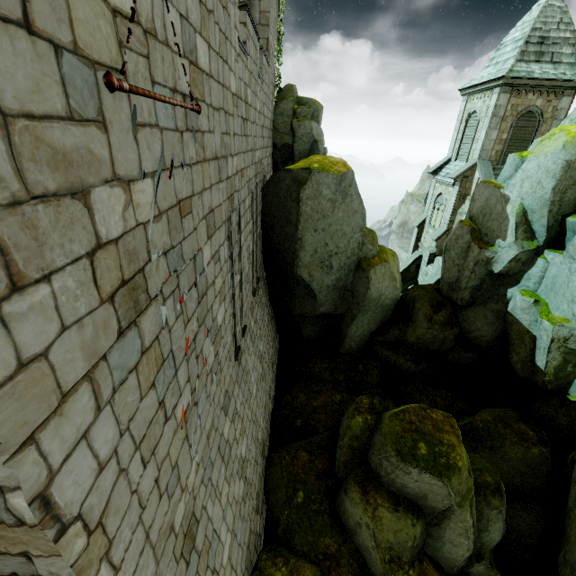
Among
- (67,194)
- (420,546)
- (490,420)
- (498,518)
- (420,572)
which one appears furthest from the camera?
(490,420)

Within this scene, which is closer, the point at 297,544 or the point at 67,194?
the point at 67,194

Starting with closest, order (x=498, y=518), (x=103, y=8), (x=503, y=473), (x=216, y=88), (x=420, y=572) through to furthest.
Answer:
(x=103, y=8), (x=216, y=88), (x=420, y=572), (x=498, y=518), (x=503, y=473)

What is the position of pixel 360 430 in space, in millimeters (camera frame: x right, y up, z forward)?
(2109, -4152, 8383)

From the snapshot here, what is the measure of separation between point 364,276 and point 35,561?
11.1 m

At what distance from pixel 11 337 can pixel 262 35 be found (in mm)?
13053

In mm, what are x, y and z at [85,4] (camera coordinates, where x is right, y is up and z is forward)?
(-1164, 1636, 1659)

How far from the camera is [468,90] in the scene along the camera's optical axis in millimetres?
22188

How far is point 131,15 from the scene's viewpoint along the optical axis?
208 centimetres

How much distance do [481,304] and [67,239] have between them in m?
14.4

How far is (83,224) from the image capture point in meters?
1.73

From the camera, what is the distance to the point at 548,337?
982 cm

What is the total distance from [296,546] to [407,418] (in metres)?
4.16

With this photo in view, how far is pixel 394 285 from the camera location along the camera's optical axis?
42.4 ft

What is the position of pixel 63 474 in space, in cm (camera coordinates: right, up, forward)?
(-132, -110, 169)

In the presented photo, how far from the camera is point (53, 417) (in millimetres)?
1591

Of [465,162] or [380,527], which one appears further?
[465,162]

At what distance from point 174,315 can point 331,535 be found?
25.3ft

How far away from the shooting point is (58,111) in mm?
1502

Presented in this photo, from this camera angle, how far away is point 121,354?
7.29 feet

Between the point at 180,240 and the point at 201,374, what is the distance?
2.16 m

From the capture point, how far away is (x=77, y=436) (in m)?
1.80

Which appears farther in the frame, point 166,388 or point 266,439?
point 266,439
